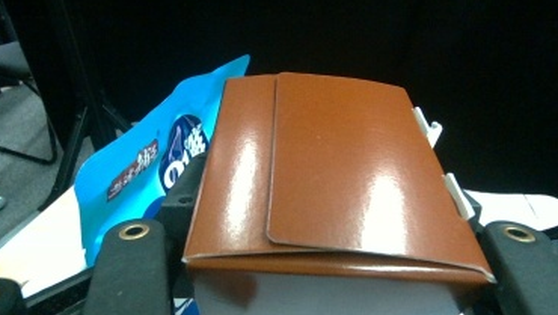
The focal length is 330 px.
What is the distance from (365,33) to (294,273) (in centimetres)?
106.3

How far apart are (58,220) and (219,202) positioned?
482 millimetres

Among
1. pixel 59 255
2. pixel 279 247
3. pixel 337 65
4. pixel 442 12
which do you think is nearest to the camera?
pixel 279 247

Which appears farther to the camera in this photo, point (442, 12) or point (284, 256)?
point (442, 12)

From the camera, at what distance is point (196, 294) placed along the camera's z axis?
70 mm

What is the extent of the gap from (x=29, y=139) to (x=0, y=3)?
74.1cm

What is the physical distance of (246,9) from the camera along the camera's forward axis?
1.040 metres

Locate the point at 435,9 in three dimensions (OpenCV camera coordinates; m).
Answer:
(0.443, -0.419, 0.937)

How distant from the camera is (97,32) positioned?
47.08 inches

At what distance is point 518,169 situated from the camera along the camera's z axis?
119.0cm

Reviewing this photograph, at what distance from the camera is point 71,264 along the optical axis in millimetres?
374

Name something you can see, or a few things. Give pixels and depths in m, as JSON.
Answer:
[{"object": "blue packet", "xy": [147, 171], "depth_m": 0.161}, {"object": "brown carton", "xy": [332, 186], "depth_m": 0.075}]

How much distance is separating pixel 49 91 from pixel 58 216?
1.049 metres

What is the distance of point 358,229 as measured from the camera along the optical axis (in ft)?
0.219

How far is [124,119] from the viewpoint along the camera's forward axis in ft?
4.618

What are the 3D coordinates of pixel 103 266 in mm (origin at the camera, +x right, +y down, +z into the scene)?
(-34, 21, 62)

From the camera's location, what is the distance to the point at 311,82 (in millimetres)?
112

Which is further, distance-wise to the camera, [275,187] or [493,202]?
[493,202]
